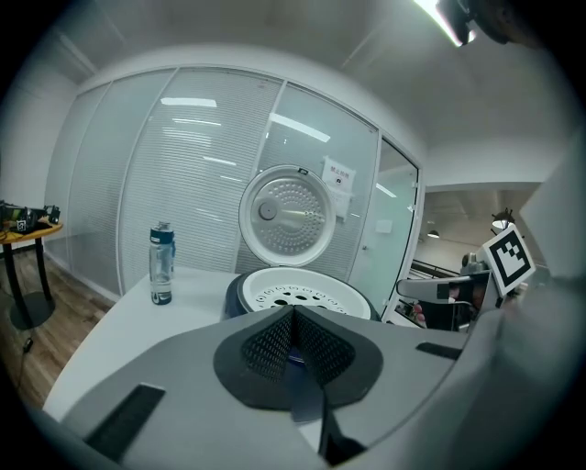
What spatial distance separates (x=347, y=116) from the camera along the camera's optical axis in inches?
43.04

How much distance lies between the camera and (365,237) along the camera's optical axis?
1290 mm

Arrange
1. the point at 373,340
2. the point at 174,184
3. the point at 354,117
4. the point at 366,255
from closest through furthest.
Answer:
the point at 373,340
the point at 174,184
the point at 354,117
the point at 366,255

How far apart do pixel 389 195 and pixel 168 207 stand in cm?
217.4

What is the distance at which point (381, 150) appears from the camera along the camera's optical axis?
1.22 meters

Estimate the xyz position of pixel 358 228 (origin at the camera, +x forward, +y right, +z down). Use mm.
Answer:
(1280, 634, -68)

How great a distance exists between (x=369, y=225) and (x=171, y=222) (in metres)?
1.72

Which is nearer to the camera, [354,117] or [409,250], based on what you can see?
[354,117]

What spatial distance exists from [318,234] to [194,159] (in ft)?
3.46

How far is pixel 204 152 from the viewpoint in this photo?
0.83 m

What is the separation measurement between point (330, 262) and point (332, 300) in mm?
1005

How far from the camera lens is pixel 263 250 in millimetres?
338

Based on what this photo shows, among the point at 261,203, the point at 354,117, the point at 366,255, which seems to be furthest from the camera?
the point at 366,255

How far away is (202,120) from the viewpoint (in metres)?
0.78

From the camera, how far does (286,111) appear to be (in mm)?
946

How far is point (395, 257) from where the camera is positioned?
162.9 cm

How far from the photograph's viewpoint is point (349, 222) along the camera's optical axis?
1.24 meters

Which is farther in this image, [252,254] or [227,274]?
[252,254]

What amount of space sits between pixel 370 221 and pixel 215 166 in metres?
1.46

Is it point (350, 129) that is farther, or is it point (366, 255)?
point (366, 255)

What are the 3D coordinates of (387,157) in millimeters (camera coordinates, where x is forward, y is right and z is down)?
(1350, 1128, -930)

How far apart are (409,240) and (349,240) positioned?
1.06 meters

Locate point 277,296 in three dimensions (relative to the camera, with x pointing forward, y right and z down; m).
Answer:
(0.267, -0.032, 0.124)
